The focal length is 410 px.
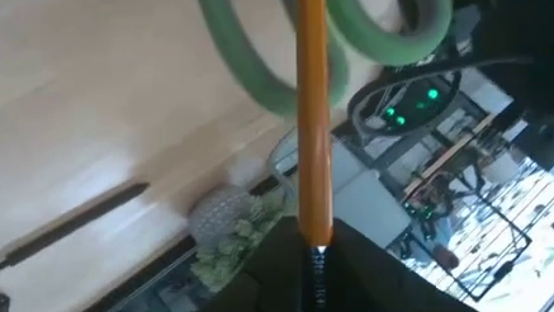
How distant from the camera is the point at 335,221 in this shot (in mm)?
100

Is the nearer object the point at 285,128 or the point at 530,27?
the point at 530,27

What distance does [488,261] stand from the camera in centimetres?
347.7

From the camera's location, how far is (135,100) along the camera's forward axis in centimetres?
30.9

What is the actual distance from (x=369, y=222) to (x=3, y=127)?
0.42m

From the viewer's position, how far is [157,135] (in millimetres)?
361

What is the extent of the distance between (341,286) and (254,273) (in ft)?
0.06

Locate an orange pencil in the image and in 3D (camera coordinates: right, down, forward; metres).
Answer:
(311, 94), at (0.007, -0.013, 0.088)

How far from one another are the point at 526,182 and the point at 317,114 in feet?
13.50

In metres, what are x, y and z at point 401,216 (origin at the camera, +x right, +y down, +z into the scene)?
(0.165, 0.080, 0.550)

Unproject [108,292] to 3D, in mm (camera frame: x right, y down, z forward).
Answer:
(-229, 185, 541)

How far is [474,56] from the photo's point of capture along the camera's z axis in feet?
0.66

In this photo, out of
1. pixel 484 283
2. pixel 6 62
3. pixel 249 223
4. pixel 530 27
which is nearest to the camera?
pixel 530 27

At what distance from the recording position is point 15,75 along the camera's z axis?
0.735 ft

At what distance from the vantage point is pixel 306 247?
0.285ft

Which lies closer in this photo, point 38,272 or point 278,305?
point 278,305

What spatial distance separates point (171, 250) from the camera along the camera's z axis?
0.58 metres

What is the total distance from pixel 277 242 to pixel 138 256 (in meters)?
0.49
